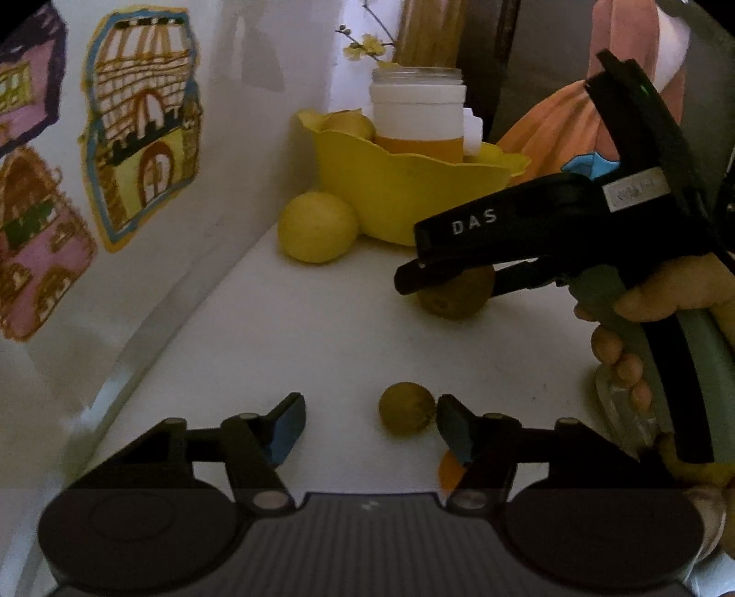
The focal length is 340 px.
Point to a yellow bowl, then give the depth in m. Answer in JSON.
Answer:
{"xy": [404, 193], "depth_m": 0.238}

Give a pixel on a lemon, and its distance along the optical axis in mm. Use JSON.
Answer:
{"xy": [317, 227], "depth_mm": 237}

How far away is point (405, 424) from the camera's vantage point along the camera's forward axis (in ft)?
0.492

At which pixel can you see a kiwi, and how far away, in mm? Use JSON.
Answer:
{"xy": [459, 294], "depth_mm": 215}

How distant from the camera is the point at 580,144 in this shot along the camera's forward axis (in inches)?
19.47

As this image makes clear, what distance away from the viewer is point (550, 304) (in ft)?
0.910

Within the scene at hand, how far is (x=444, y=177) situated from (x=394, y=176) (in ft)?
0.116

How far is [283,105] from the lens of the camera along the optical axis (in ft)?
0.775

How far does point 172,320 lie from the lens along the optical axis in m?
0.173

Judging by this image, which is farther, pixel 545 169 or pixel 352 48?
pixel 545 169

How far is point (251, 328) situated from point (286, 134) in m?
0.177

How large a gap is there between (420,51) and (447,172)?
0.223 meters

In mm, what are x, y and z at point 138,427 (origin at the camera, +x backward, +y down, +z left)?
(-134, 54, 114)

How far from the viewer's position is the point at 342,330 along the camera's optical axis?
213mm

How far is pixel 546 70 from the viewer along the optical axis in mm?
423

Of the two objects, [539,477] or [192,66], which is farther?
[539,477]

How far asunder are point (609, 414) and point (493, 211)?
159mm

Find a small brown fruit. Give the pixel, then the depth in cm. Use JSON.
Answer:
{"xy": [407, 408], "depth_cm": 15.2}

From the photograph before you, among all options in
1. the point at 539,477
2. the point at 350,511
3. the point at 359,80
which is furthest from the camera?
the point at 359,80

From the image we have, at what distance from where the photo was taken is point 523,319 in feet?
0.829

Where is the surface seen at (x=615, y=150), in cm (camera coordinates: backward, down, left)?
(-47.5, -32.7, -47.9)
